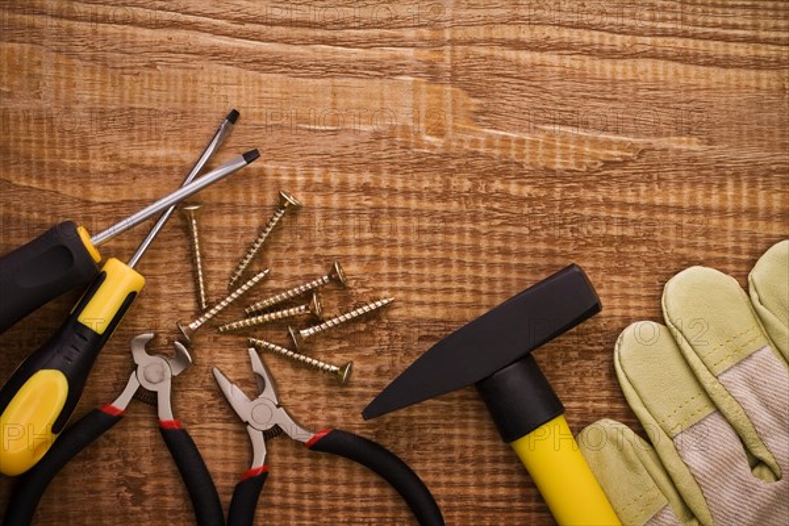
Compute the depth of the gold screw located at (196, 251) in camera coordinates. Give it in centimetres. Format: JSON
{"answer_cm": 52.1}
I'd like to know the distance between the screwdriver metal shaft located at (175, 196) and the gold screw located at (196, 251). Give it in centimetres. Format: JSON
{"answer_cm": 2.7}
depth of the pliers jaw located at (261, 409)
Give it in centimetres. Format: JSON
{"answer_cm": 51.5}
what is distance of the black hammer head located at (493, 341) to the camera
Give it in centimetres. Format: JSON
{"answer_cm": 49.7}
